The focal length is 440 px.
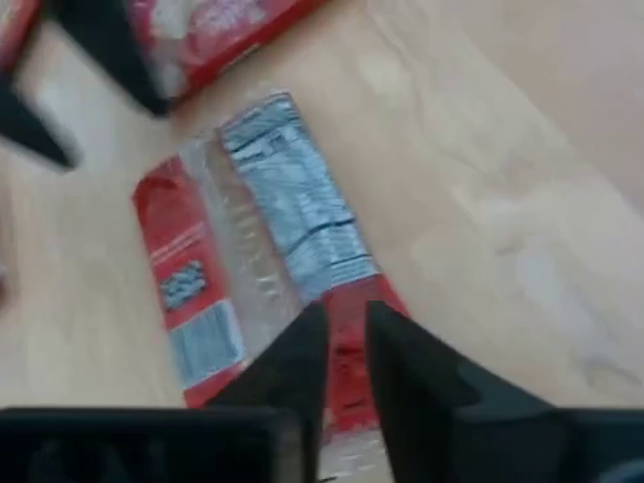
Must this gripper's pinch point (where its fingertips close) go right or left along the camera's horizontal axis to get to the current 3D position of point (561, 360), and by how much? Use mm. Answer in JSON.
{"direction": "right", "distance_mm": 74}

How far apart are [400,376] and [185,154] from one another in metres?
0.18

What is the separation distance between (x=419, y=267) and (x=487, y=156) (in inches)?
2.07

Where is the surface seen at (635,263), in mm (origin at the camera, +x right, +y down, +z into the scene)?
(104, 7, 148)

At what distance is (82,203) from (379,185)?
0.593 feet

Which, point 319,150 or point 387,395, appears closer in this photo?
point 387,395

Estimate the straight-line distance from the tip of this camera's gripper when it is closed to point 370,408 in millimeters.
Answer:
60

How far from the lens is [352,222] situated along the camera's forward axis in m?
0.17

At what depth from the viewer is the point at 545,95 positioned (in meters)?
0.18

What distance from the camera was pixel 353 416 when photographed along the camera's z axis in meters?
0.15

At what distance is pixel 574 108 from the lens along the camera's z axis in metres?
0.17

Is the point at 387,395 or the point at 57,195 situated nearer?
the point at 387,395

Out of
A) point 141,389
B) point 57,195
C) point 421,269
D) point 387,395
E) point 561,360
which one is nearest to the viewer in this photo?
point 387,395

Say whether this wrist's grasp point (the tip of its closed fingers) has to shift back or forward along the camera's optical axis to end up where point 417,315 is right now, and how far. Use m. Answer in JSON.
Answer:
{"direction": "forward", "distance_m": 0.057}

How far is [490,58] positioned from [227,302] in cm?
15.4

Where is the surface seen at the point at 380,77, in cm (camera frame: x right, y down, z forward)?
(2.7, -7.8, 20.7)

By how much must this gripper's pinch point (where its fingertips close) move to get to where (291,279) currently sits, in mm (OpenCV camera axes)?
(-18, -4, 68)

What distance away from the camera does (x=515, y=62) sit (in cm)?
18.5

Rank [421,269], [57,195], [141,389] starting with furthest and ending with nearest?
[57,195] → [141,389] → [421,269]

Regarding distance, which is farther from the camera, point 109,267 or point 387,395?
point 109,267

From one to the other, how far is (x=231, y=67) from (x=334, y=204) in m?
0.12

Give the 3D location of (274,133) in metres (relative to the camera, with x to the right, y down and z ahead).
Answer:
(-0.022, -0.051, 0.203)

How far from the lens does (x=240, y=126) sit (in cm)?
21.3

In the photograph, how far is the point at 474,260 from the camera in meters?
0.17

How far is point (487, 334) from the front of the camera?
15.6 centimetres

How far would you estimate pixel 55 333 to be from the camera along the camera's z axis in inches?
9.05

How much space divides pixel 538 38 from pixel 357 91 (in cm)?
7.9
